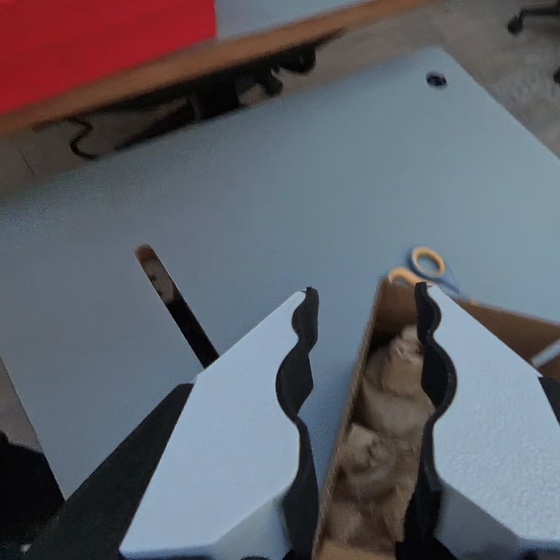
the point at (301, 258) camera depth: 0.549 m
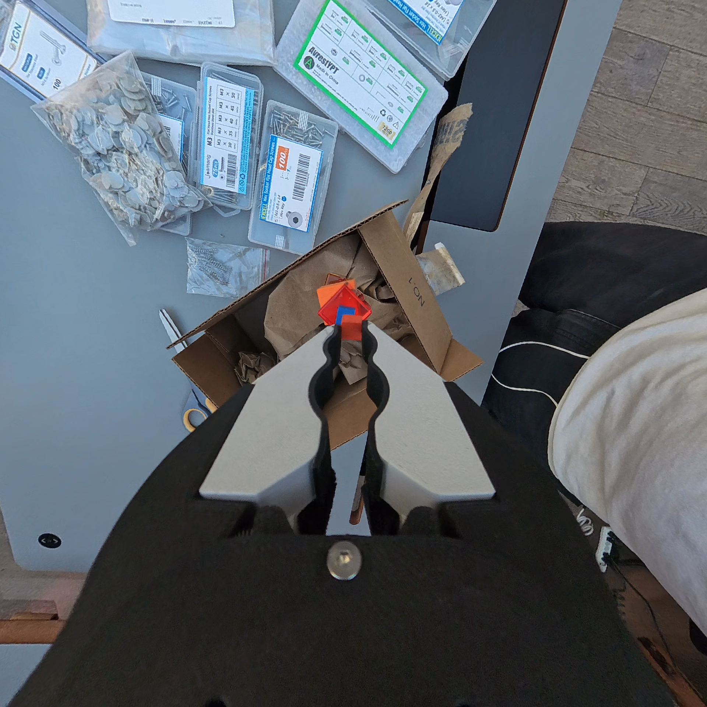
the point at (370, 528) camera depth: 0.544 m
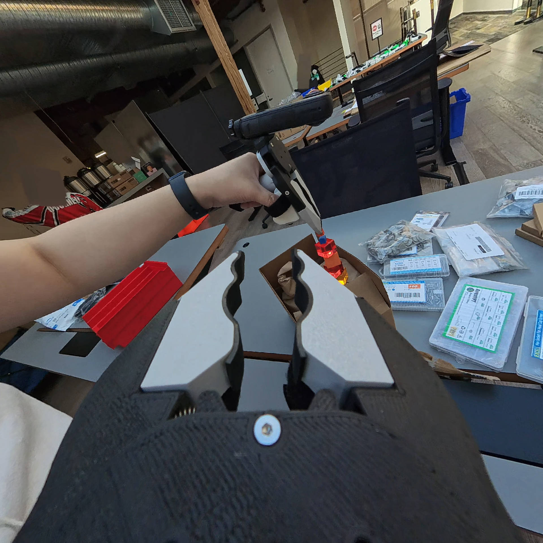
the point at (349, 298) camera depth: 0.094 m
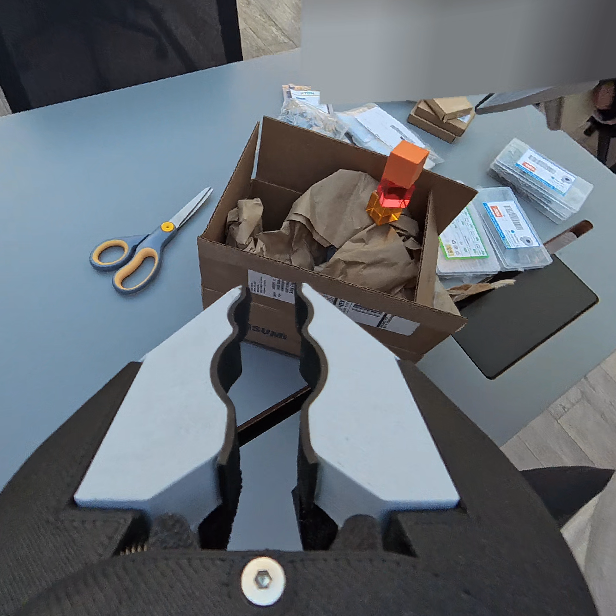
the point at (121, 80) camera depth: 0.699 m
